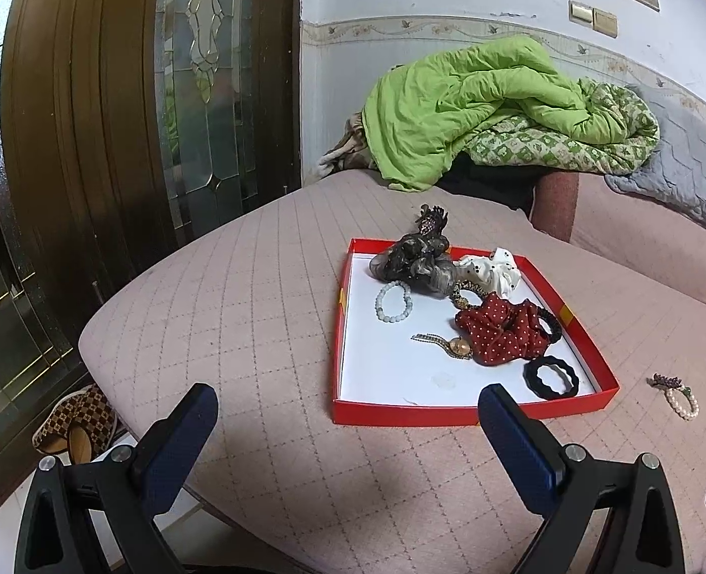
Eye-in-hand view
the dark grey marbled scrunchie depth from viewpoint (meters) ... 0.338
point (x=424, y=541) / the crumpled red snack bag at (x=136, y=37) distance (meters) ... Not in view
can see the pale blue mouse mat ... No
